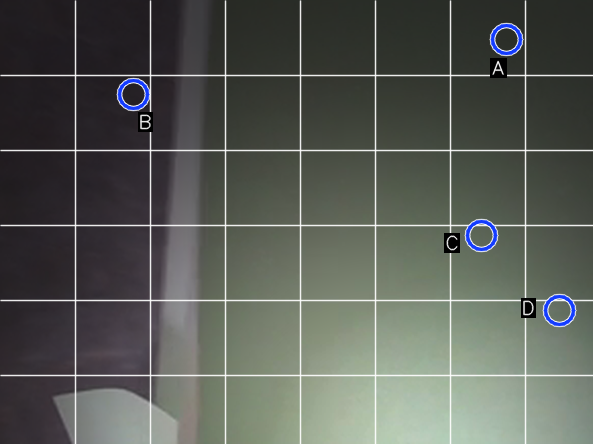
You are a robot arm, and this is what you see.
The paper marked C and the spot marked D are 1.5 cm apart.
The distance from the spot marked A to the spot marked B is 9.3 cm.
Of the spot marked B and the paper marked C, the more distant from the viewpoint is the spot marked B.
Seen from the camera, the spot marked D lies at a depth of 12.0 cm.
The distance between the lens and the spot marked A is 12.3 cm.
